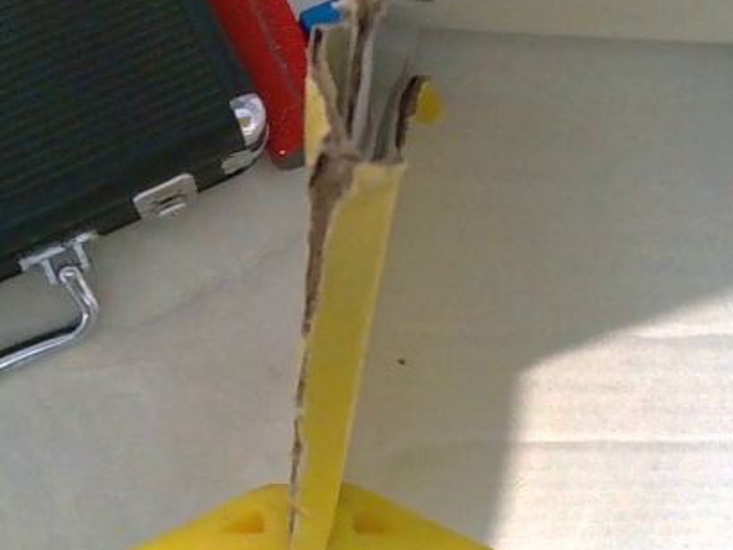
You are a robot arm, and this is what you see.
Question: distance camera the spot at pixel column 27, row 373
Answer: 30.7 cm, roughly.

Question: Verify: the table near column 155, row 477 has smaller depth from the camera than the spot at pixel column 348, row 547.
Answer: no

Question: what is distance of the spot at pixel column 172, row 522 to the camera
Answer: The spot at pixel column 172, row 522 sits about 30.8 cm away.

